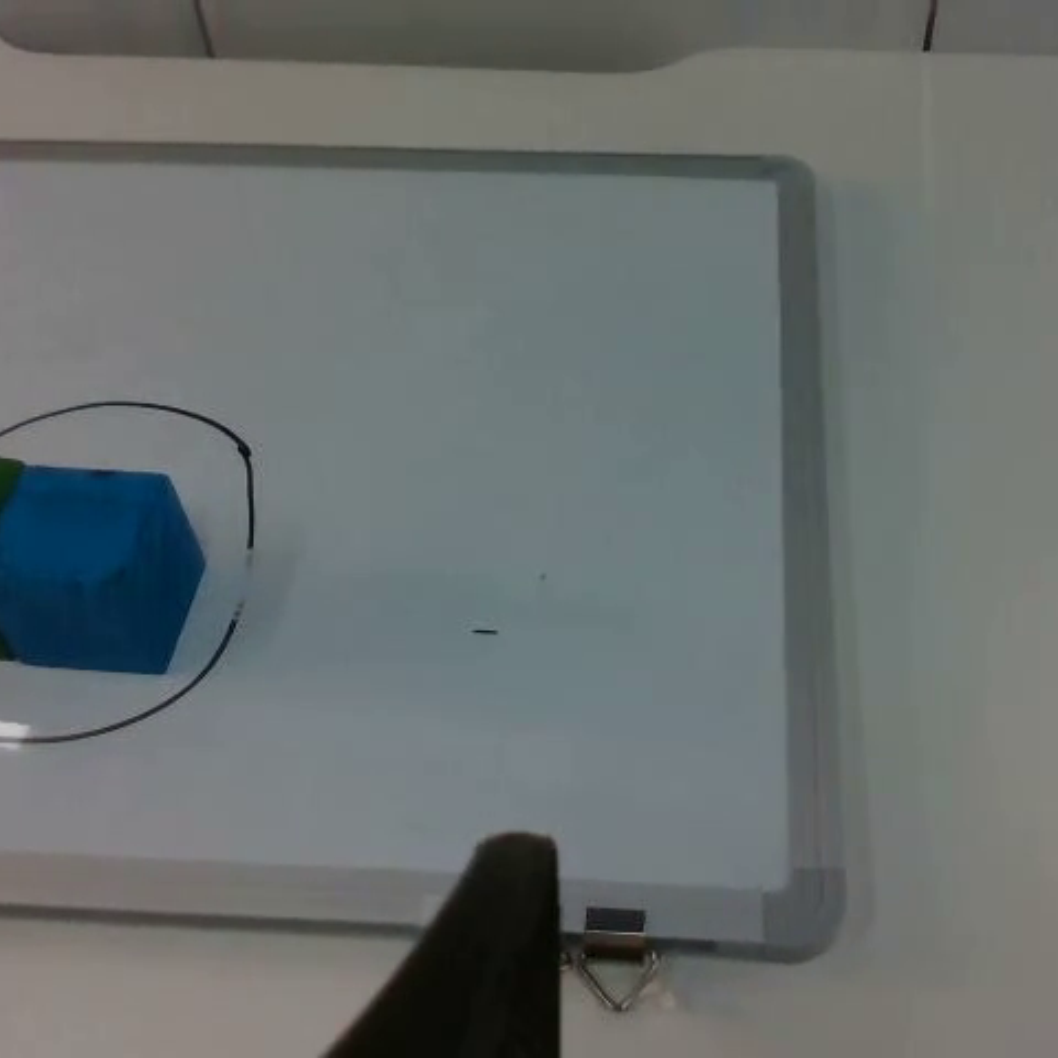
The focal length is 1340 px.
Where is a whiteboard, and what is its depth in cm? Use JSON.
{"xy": [501, 375], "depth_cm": 54.5}
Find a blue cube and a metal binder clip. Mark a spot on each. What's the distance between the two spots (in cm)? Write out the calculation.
Blue cube: pixel (91, 563), depth ≈ 42.1 cm
Metal binder clip: pixel (613, 937), depth ≈ 39.3 cm
Offset in the image plane ≈ 19.6 cm
Depth offset = 42.1 - 39.3 = 2.8 cm
Straight-line distance = √(offset in the image plane² + depth offset²) = √(19.6² + 2.8²) = 19.8 cm
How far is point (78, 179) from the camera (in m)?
0.637
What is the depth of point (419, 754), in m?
0.433
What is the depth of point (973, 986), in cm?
38.8
